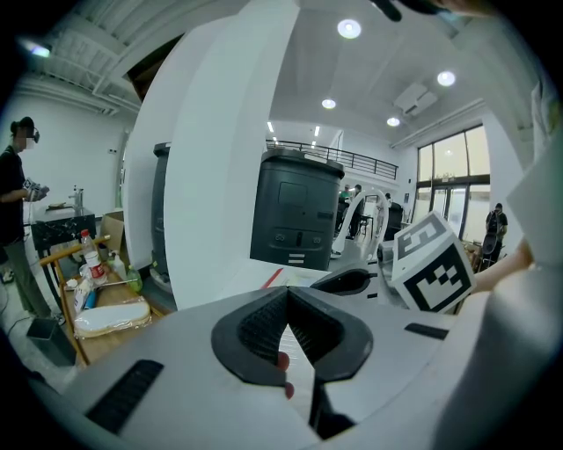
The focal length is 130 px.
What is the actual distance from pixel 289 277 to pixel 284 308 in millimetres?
368

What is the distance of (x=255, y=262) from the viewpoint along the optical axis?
50.2 cm

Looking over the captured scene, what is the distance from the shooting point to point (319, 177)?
0.72 meters

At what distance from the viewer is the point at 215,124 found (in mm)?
250

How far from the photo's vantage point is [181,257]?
0.32 m

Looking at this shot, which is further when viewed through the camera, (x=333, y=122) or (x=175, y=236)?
(x=333, y=122)

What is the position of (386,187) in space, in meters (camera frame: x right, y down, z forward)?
(4.733, -1.649, 5.130)

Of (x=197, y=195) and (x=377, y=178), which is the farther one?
(x=377, y=178)

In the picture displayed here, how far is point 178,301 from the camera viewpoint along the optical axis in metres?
0.36

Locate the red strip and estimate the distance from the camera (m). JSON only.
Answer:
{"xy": [272, 278], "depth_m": 0.426}

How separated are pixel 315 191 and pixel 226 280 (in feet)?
2.05

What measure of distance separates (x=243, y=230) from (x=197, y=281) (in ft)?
0.70

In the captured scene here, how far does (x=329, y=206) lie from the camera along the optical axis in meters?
0.78

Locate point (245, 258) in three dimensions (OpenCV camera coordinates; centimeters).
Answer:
(-15.0, 14.1, 50.1)

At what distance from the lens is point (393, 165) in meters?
4.83

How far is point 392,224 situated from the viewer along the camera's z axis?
7.260 feet

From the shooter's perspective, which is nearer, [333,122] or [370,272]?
[370,272]

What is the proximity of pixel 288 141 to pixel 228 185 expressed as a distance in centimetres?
646.9
